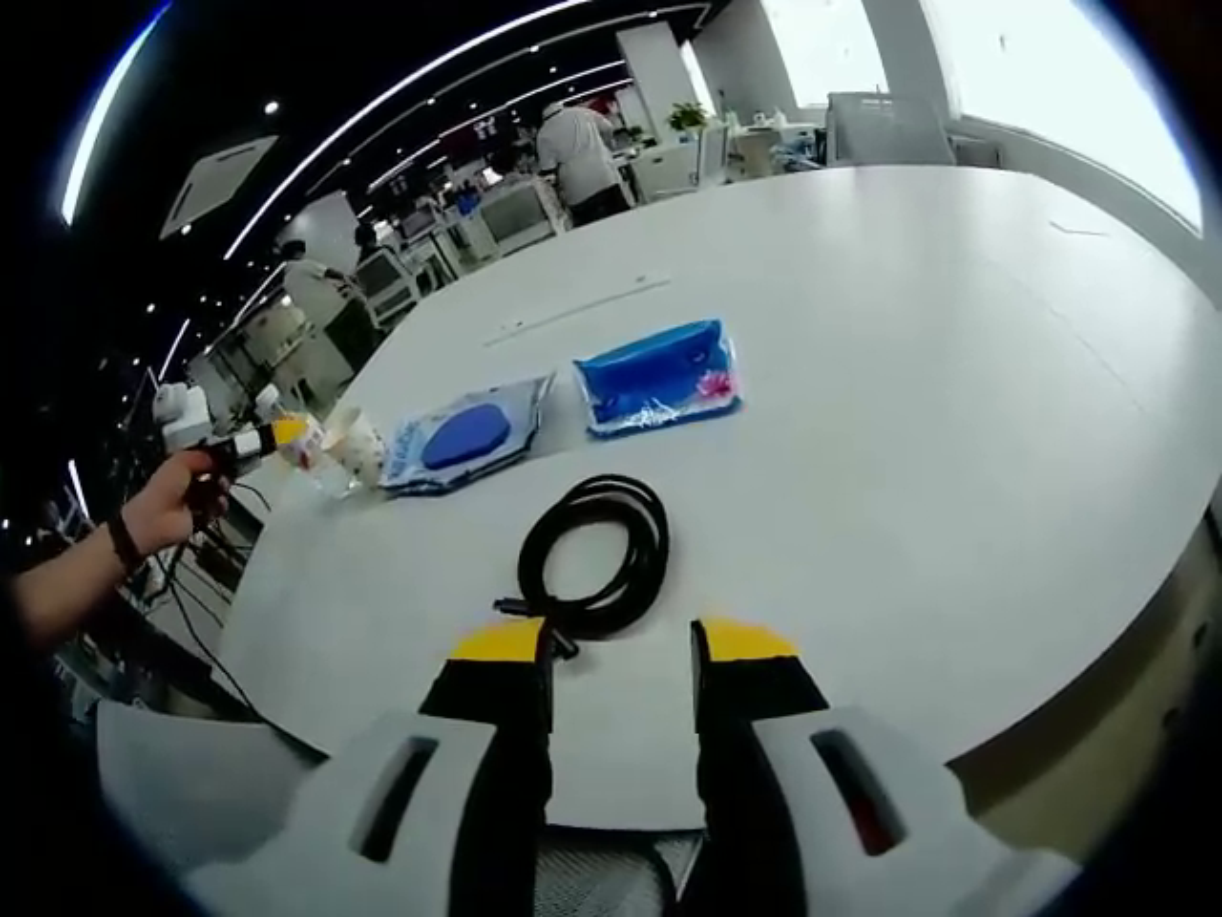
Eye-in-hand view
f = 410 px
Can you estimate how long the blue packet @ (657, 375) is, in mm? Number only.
132

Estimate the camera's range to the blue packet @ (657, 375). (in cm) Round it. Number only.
34

